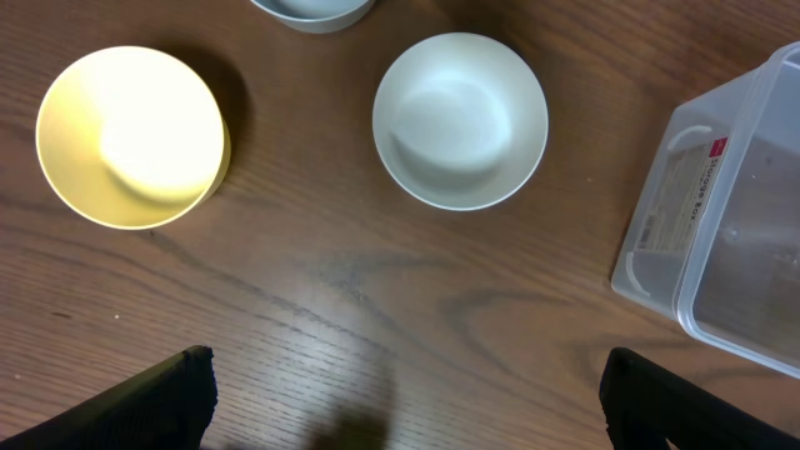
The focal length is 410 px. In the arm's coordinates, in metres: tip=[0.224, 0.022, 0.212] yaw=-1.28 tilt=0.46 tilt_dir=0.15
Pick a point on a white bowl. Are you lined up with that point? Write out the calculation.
White bowl: at (459, 113)
Spot straight below the gripper: (380, 269)
Error right in the image: about 0.060 m
Error up in the image: about 0.123 m
Image right, in the arm's axes = (cos(yaw), sin(yaw)) = (cos(-1.28), sin(-1.28)) = (0.287, -0.958)
Image up, in the arm's axes = (-sin(yaw), cos(yaw)) = (0.958, 0.287)
Move = error right * image right + error up * image up = 0.060 * (0.287, -0.958) + 0.123 * (0.958, 0.287) = (0.135, -0.022) m
Target = tip + move = (0.224, 0.022) + (0.135, -0.022) = (0.359, 0.000) m
Length of the move = sqrt(0.135^2 + (-0.022)^2) = 0.137 m
Lined up (within 0.02 m)? 0.137 >= 0.02, so no
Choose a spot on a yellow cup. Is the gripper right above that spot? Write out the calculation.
Yellow cup: at (131, 131)
Spot straight below the gripper: (380, 269)
Error right in the image: about -0.188 m
Error up in the image: about 0.103 m
Image right, in the arm's axes = (cos(yaw), sin(yaw)) = (cos(-1.28), sin(-1.28)) = (0.287, -0.958)
Image up, in the arm's axes = (-sin(yaw), cos(yaw)) = (0.958, 0.287)
Move = error right * image right + error up * image up = -0.188 * (0.287, -0.958) + 0.103 * (0.958, 0.287) = (0.045, 0.210) m
Target = tip + move = (0.224, 0.022) + (0.045, 0.210) = (0.269, 0.232) m
Length of the move = sqrt(0.045^2 + 0.210^2) = 0.215 m
Lined up (within 0.02 m)? 0.215 >= 0.02, so no
